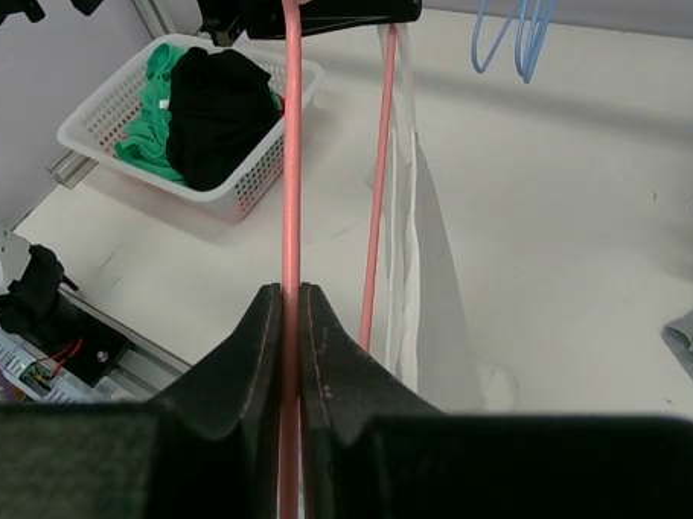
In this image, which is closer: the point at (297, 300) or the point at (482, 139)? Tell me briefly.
The point at (297, 300), I think.

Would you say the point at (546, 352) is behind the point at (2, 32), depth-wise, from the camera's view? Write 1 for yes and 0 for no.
0

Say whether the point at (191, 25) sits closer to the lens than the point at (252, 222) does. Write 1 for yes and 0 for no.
0

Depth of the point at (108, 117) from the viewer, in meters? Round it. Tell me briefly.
About 0.89 metres.

